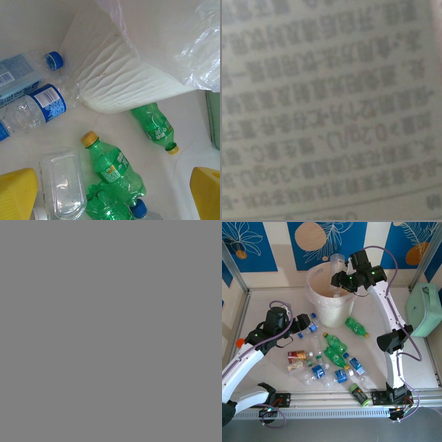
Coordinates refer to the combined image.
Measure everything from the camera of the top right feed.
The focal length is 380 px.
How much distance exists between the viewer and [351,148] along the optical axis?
50mm

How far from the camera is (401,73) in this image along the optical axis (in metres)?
0.047

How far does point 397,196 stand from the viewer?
51 millimetres

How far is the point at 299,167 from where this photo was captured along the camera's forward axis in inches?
2.01

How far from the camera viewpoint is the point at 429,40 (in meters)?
0.047

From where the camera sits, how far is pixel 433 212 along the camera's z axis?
5.2cm

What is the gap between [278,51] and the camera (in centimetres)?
4.7

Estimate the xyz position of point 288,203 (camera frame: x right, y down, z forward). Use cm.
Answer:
(-0.6, 1.3, 5.2)

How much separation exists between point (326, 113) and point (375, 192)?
0.013 meters

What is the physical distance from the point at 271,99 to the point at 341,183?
14 millimetres

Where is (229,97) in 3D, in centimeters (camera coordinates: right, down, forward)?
(-1.3, -0.2, 4.9)

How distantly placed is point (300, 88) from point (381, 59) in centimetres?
1.1

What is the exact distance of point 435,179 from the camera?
51mm

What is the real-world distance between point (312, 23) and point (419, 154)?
21 mm
